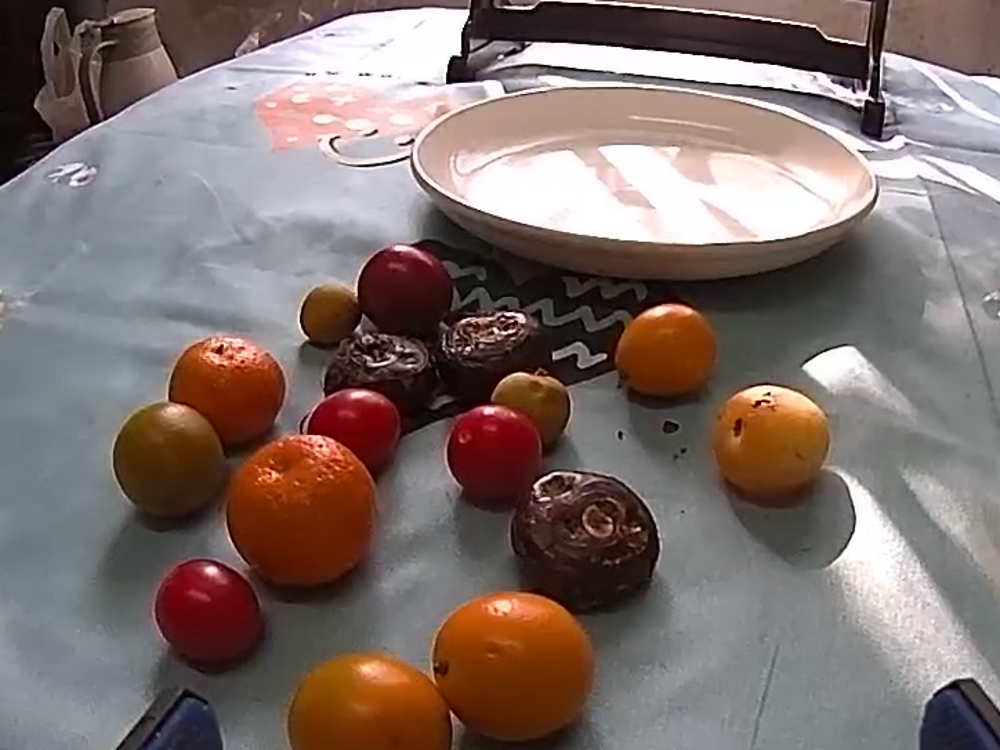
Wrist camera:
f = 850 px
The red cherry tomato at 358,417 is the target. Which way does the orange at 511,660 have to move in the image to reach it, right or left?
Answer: left
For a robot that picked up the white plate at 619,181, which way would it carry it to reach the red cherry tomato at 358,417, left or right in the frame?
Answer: left
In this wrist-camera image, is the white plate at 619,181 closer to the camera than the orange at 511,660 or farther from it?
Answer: farther
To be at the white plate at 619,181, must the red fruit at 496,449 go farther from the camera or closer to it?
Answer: farther
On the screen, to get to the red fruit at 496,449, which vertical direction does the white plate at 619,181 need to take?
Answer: down
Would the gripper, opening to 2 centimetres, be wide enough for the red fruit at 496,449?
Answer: no
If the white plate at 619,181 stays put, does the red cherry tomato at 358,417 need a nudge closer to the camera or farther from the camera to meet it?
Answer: farther
